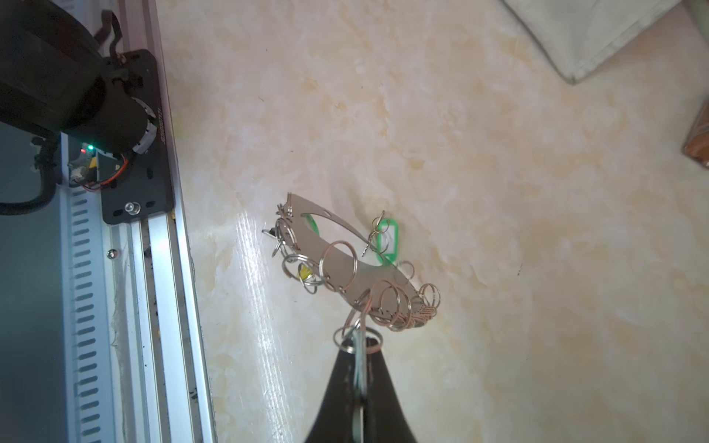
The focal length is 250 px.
**What distance is the point at (186, 101) from the camera at (mm)? Number only.**
307

**between the point at (196, 46) and the point at (524, 369) which is further from camera**
point at (196, 46)

**From where the camera is, is the point at (599, 134) the more distant one compared to the point at (560, 344)? Write 1 for yes and 0 for no.**
1

**how far the point at (524, 369) from the point at (429, 278)
Report lengths in mm. Number only.**
128

**What is the Euclidean distance between the point at (560, 344) and the point at (471, 137) (mm)? Number only.**
234

**Camera-to-point at (429, 278) range (mm)? Number only.**
273

**Guess how far the point at (471, 137) is from the lens. Report lengths in mm. Number only.**
304

